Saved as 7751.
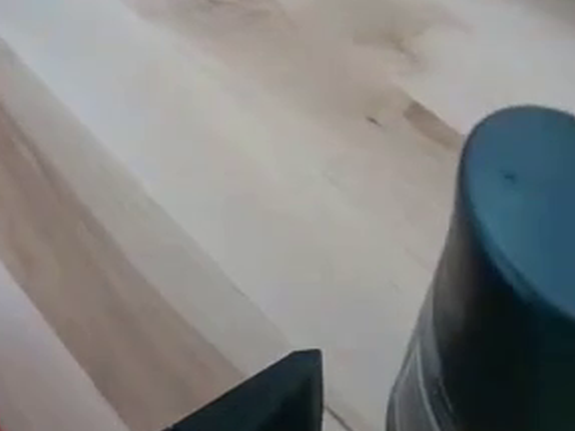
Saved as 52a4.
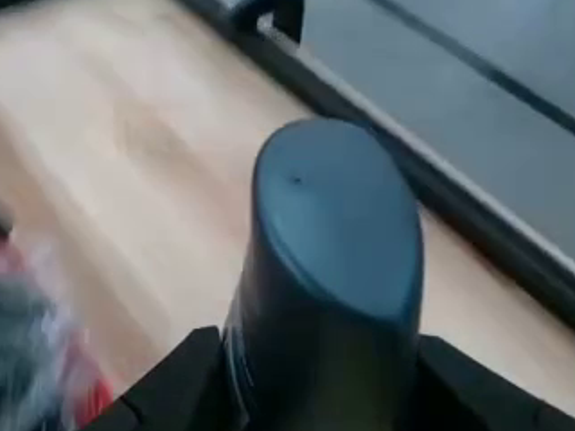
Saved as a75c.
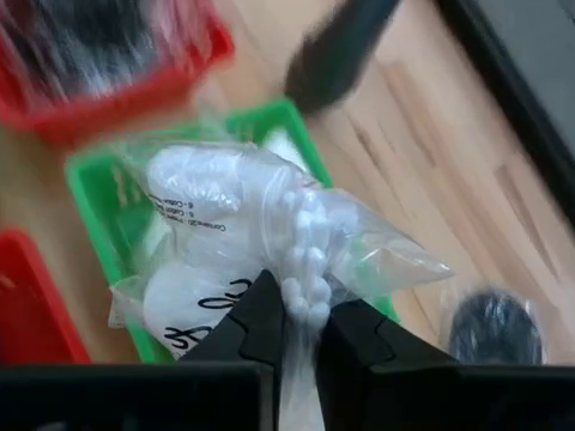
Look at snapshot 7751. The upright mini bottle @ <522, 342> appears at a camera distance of 0.071 meters.
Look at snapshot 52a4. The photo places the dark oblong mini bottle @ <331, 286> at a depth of 0.064 meters.
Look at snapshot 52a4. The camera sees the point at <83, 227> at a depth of 0.363 meters.
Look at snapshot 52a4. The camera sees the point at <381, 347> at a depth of 0.066 meters.
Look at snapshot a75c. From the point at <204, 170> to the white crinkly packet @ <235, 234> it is 0.020 meters.
